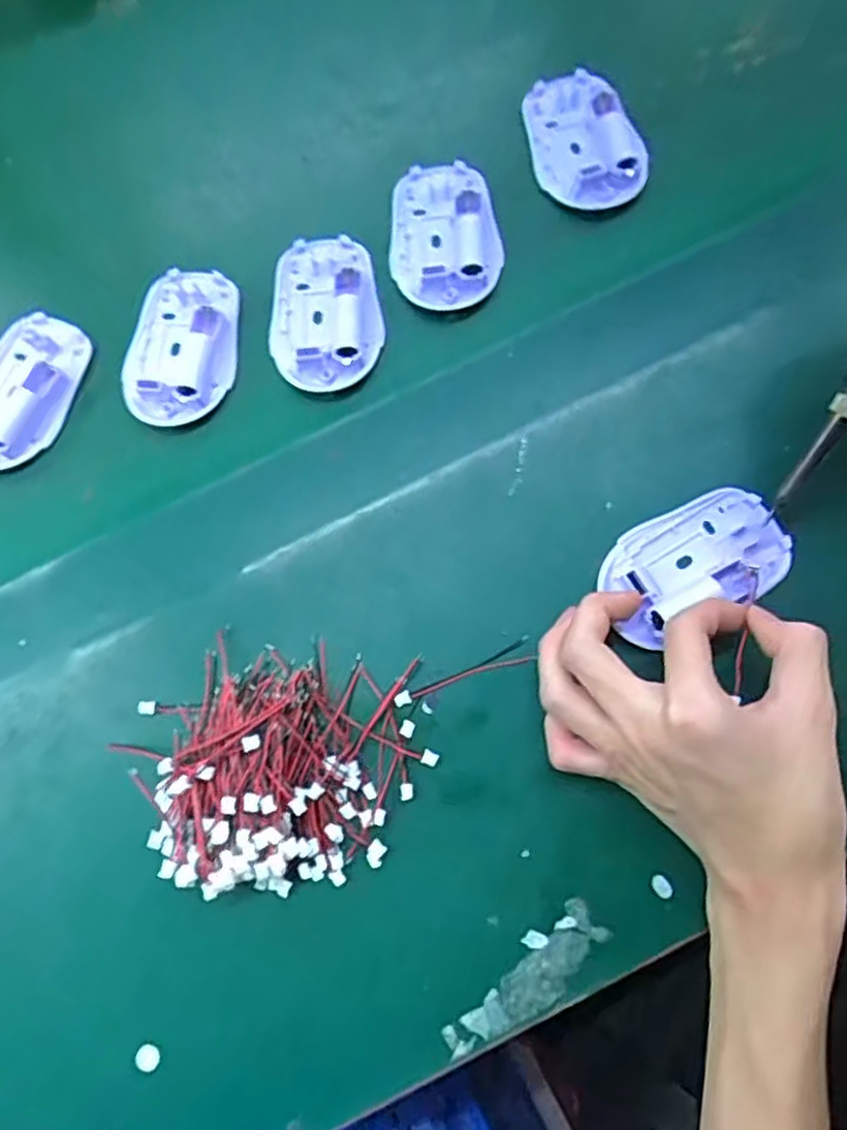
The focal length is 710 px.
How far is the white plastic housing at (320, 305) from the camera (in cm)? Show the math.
Edge pixels: (328, 237), (328, 395)
Actual size: about 8.8 cm
Size in the image = 395 - 237 = 158 px
Depth = focal length * actual size / size in the image = 710 * 8.8 / 158 = 39.5 cm
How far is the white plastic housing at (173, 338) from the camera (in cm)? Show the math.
Edge pixels: (176, 268), (176, 428)
Actual size: about 9.0 cm
Size in the image = 428 - 268 = 160 px
Depth = focal length * actual size / size in the image = 710 * 9.0 / 160 = 39.9 cm
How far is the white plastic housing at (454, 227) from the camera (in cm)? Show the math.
Edge pixels: (455, 160), (455, 312)
Actual size: about 8.6 cm
Size in the image = 312 - 160 = 152 px
Depth = focal length * actual size / size in the image = 710 * 8.6 / 152 = 40.2 cm
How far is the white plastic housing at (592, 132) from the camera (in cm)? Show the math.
Edge pixels: (583, 68), (583, 213)
Actual size: about 8.3 cm
Size in the image = 213 - 68 = 145 px
Depth = focal length * actual size / size in the image = 710 * 8.3 / 145 = 40.6 cm
